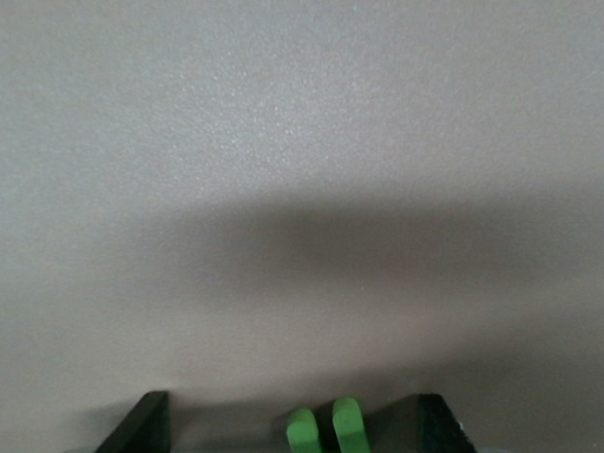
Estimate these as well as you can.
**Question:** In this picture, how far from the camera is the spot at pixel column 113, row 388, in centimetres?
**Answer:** 14.4 cm

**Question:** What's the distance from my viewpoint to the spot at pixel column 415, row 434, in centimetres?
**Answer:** 13.9 cm

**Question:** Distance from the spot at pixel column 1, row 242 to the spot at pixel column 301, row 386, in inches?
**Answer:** 4.0 in

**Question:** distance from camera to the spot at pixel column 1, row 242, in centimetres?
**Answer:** 14.1 cm

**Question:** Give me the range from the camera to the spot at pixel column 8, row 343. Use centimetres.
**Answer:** 14.5 cm

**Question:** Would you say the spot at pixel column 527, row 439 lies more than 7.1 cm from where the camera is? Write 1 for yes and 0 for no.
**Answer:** 1

